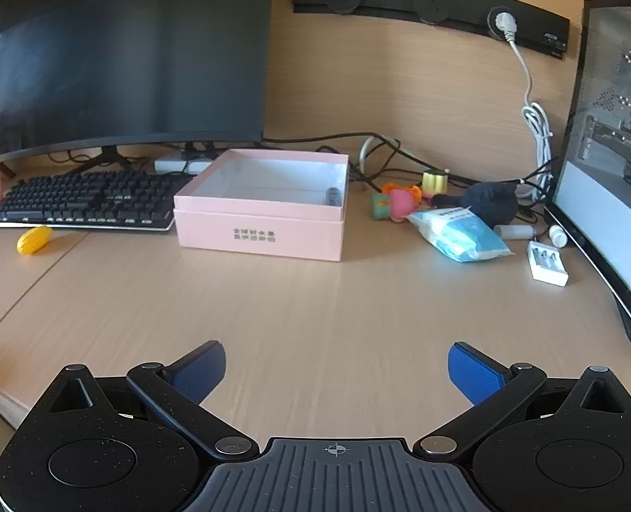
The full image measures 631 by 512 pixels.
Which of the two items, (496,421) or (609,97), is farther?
(609,97)

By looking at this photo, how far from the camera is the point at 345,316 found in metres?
0.326

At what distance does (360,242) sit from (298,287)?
0.118 metres

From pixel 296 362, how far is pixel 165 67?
487 millimetres

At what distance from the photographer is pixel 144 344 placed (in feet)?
0.921

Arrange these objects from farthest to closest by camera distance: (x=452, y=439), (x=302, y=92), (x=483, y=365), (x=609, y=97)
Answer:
1. (x=302, y=92)
2. (x=609, y=97)
3. (x=483, y=365)
4. (x=452, y=439)

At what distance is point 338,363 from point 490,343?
0.489ft

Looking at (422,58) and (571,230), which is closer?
(571,230)

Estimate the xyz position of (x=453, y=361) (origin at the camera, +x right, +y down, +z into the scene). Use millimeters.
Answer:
(53, 41, 122)

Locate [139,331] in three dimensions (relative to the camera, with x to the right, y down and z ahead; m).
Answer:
(-0.168, 0.071, 0.294)

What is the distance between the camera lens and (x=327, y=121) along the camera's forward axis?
60.3 centimetres

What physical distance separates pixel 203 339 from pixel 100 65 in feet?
1.726

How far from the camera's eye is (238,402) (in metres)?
0.241

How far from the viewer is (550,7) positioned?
386 mm

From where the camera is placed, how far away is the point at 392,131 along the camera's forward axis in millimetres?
591

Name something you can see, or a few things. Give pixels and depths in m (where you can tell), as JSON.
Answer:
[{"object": "small yellow spool", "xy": [434, 181], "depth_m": 0.545}, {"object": "yellow corn-like toy", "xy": [34, 240]}, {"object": "pale wooden desk", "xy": [315, 306], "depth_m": 0.335}, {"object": "big dark curved monitor", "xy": [125, 51], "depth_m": 0.448}, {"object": "black keyboard", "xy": [88, 200], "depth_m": 0.452}, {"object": "open pink box", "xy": [262, 206], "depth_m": 0.371}]

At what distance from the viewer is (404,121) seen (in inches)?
22.71

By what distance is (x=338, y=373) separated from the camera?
268 millimetres
